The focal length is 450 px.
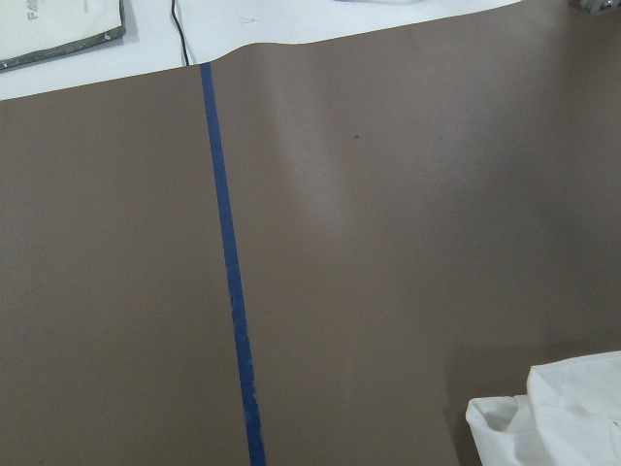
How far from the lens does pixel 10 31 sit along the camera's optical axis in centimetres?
60.5

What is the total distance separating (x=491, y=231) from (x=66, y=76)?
538 mm

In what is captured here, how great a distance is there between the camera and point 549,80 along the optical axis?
0.404m

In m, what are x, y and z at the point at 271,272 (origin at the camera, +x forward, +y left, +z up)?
(0.344, 0.030, -0.028)

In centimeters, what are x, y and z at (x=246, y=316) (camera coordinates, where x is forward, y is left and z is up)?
(33.1, 4.7, -6.0)

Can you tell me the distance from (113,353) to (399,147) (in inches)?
10.89

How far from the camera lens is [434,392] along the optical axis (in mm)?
304

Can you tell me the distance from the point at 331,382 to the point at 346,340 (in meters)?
0.031

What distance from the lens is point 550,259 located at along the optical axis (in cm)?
33.8

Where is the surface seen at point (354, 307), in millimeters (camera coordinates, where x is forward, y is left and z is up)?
(330, -32, -52)

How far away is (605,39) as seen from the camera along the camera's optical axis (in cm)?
41.9

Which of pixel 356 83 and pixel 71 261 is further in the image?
pixel 356 83

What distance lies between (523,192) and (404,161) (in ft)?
0.320

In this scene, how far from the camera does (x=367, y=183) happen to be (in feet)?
1.215

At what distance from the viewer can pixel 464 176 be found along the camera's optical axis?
0.369m

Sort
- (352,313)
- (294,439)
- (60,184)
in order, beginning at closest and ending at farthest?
(294,439), (352,313), (60,184)

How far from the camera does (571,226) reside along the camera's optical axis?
347 mm

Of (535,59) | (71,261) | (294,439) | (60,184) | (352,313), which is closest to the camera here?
(294,439)

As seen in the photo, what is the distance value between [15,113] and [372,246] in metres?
0.352

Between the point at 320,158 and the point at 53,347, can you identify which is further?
the point at 320,158

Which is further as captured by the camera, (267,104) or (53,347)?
(267,104)

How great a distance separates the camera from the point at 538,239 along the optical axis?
1.130 feet

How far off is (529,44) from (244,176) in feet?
0.965
